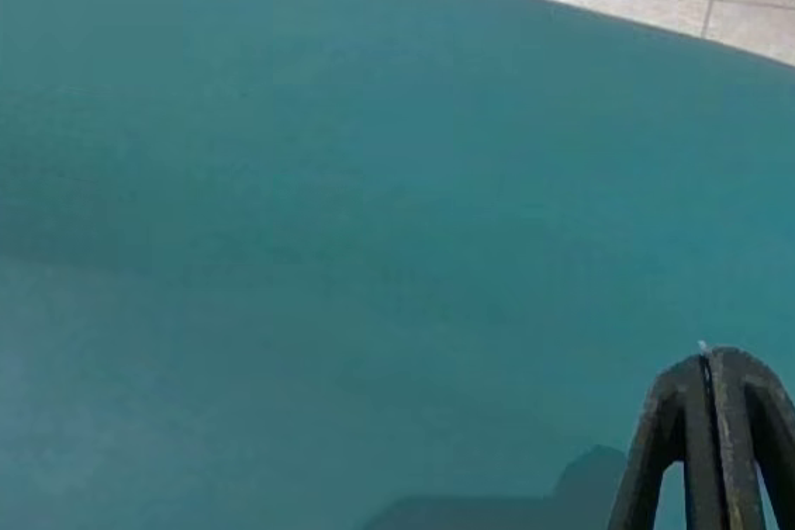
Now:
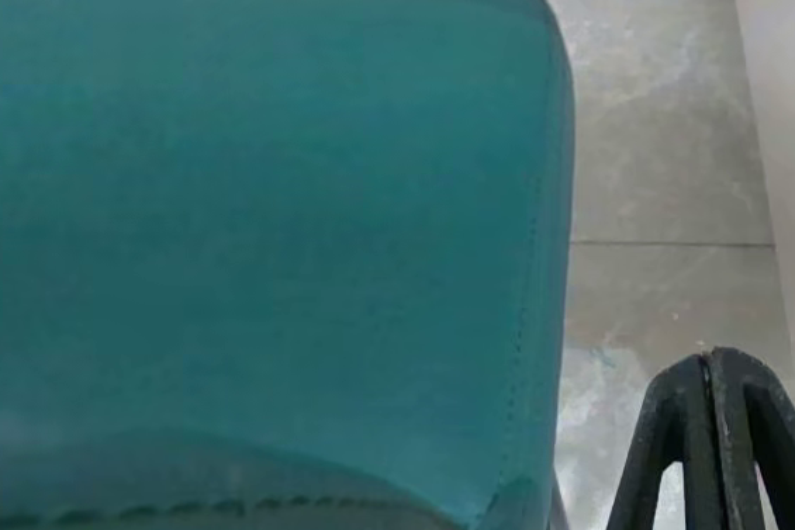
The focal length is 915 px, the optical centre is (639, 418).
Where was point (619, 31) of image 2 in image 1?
out of view
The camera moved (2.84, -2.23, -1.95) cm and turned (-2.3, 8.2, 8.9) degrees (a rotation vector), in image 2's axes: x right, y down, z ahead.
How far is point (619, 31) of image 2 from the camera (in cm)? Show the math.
Match in image 1: out of view, so can't triangulate
Estimated depth ≈ 131.9 cm
